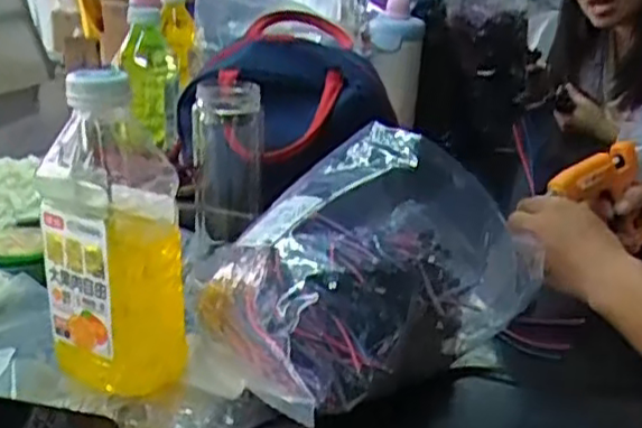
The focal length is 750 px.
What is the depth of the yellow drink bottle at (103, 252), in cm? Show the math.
Opposite edges: (103, 68), (122, 397)
Physical size ~ 23.6 cm
Size in the image = sqrt((122 - 103)**2 + (397 - 68)**2) = 330 px
Distance from the camera = focal length * physical size / size in the image = 750 * 23.6 / 330 = 53.6 cm
